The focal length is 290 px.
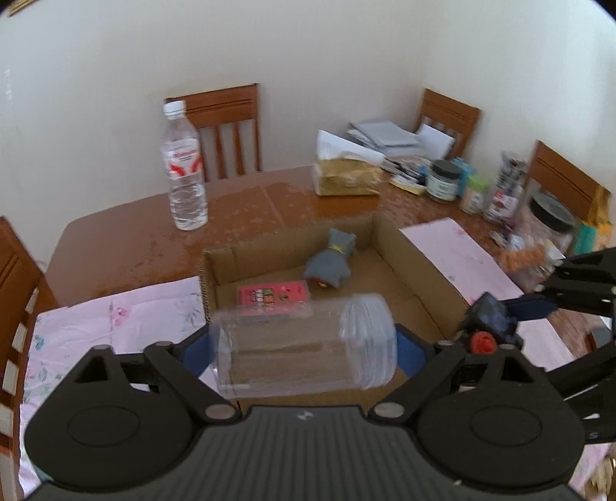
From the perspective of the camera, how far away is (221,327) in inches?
5.19

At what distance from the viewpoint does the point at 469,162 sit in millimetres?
1173

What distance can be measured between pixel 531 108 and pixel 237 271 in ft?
4.06

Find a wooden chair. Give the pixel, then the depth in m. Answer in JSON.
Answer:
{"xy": [225, 114], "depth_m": 1.020}

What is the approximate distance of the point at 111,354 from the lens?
79 millimetres

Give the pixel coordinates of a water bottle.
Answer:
[184, 170]

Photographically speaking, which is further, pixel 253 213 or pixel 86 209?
pixel 86 209

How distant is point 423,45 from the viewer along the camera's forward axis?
1.12 meters

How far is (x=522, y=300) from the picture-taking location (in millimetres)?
146

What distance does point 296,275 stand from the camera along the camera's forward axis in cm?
38.0

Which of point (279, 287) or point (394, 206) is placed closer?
point (279, 287)

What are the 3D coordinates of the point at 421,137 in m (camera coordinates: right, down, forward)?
(0.589, -0.621, 1.283)

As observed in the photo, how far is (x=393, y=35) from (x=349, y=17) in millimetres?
266

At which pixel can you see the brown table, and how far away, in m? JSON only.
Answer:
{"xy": [127, 239], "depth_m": 0.452}

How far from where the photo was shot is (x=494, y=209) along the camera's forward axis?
0.49m

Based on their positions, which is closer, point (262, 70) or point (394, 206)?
point (394, 206)

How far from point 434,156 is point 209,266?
1.25 metres

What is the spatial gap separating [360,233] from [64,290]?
0.49 m

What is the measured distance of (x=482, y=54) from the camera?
85.9 cm

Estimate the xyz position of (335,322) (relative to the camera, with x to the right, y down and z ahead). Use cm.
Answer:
(1.4, 2.9, 12.9)

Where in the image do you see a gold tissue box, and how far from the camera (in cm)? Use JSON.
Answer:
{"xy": [347, 175], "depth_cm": 53.4}
